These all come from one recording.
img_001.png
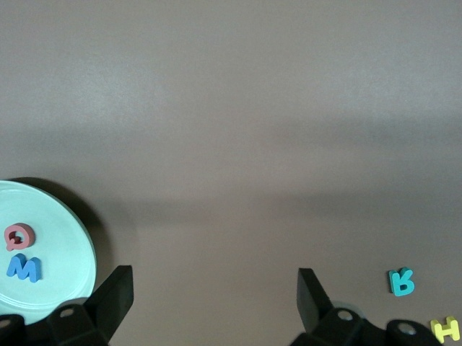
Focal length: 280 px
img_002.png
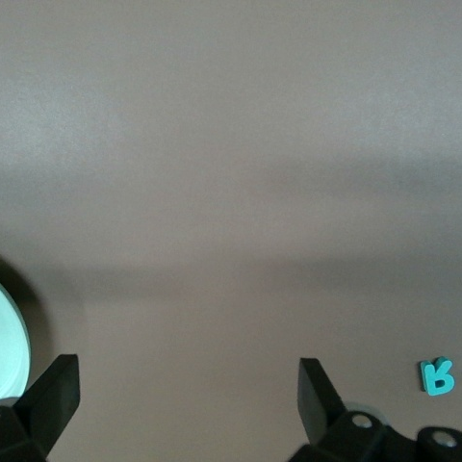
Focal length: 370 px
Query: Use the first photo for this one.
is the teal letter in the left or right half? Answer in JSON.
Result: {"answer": "right"}
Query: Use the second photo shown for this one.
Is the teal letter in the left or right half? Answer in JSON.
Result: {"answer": "right"}
